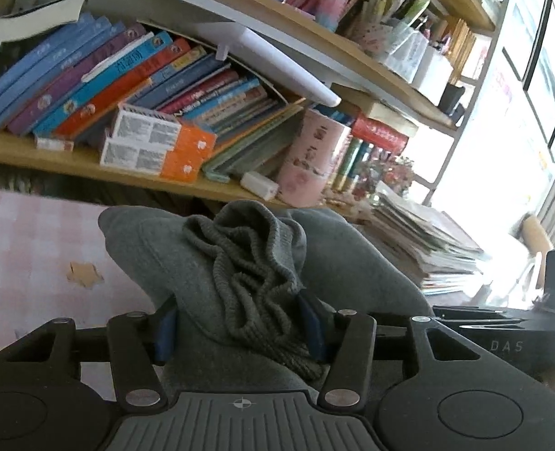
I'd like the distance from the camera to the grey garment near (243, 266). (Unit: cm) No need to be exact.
14
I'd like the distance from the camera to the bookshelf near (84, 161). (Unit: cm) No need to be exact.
39
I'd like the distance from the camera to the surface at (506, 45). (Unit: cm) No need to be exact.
111
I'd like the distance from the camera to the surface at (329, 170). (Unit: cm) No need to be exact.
57
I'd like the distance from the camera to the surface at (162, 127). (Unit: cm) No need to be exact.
41
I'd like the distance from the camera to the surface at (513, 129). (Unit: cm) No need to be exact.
151
